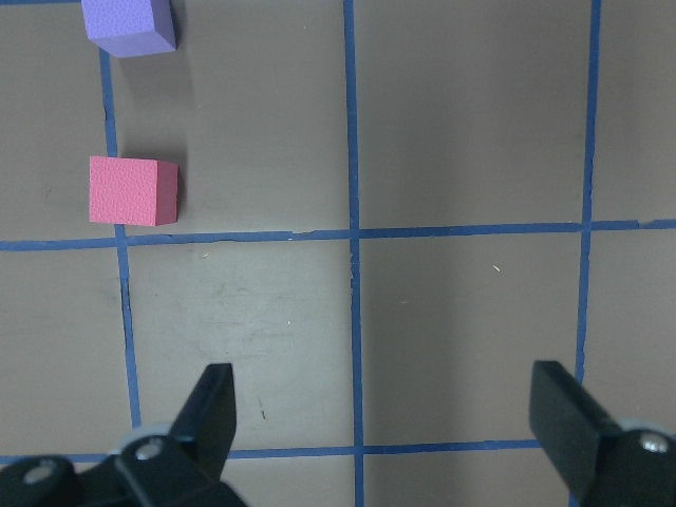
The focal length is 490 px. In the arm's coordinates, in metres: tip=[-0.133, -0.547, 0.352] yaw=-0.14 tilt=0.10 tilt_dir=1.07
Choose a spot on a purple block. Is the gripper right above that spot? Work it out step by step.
Purple block: pixel (125, 26)
Spot straight below the gripper: (354, 249)
Offset right in the picture ≈ -0.193 m
Offset up in the picture ≈ 0.203 m
Picture right, in the arm's axes = (cos(yaw), sin(yaw)) = (cos(-0.14), sin(-0.14)) = (0.990, -0.140)
Picture up, in the arm's axes = (-sin(yaw), cos(yaw)) = (0.140, 0.990)
Move = offset right · picture right + offset up · picture up = -0.193 · (0.990, -0.140) + 0.203 · (0.140, 0.990) = (-0.163, 0.228) m
Target = tip + move = (-0.133, -0.547) + (-0.163, 0.228) = (-0.296, -0.319) m
Length of the move = √((-0.163)² + 0.228²) = 0.280 m
Lined up (within 0.02 m)? 0.280 ≥ 0.02, so no
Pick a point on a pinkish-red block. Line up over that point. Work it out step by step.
Pinkish-red block: pixel (132, 190)
Spot straight below the gripper: (354, 249)
Offset right in the picture ≈ -0.199 m
Offset up in the picture ≈ 0.064 m
Picture right, in the arm's axes = (cos(yaw), sin(yaw)) = (cos(-0.14), sin(-0.14)) = (0.990, -0.140)
Picture up, in the arm's axes = (-sin(yaw), cos(yaw)) = (0.140, 0.990)
Move = offset right · picture right + offset up · picture up = -0.199 · (0.990, -0.140) + 0.064 · (0.140, 0.990) = (-0.188, 0.091) m
Target = tip + move = (-0.133, -0.547) + (-0.188, 0.091) = (-0.321, -0.456) m
Length of the move = √((-0.188)² + 0.091²) = 0.209 m
Lined up already (within 0.02 m)? 0.209 ≥ 0.02, so no
